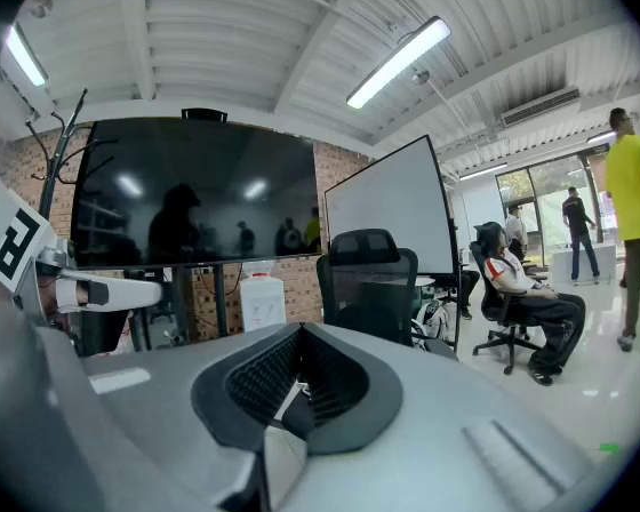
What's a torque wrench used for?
It tightens fasteners to a set torque so they aren't under- or over-tightened.

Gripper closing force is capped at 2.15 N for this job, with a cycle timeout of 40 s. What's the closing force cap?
2.15 N

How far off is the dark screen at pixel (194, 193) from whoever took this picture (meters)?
0.56 m

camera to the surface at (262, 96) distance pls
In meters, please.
1.37 m

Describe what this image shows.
A wide-angle view of a bright indoor workspace with a big screen, a whiteboard, office chairs and several people, with gripper parts in the foreground.

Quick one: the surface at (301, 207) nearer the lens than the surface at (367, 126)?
yes

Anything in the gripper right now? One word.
Nothing

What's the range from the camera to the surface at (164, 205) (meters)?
0.49 m

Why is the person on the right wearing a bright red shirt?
The shirt at the right edge is bright yellow, not red.

